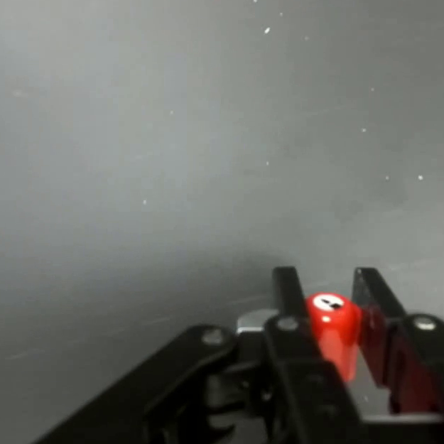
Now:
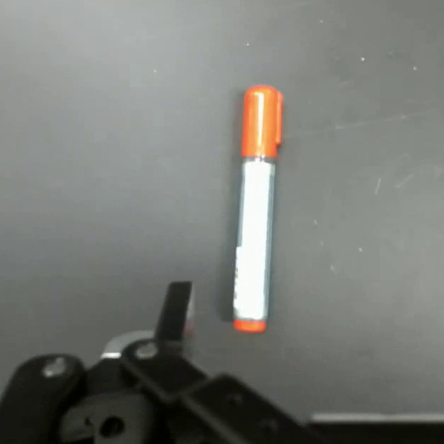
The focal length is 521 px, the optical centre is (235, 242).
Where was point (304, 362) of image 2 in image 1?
out of view
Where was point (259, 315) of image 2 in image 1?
out of view
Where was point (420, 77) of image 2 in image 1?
out of view
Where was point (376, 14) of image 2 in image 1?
[435, 119]
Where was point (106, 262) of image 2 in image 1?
out of view
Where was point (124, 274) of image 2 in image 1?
out of view
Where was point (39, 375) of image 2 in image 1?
on the gripper
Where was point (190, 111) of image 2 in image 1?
[190, 254]
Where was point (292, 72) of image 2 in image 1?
[326, 198]
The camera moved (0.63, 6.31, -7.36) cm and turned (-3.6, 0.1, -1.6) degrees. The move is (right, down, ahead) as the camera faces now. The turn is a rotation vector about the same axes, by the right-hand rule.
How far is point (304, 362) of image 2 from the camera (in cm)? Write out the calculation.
In image 1: out of view, so can't triangulate
Depth: about 30.3 cm
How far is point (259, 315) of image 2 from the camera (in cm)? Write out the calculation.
In image 1: out of view, so can't triangulate
Depth: about 28.5 cm
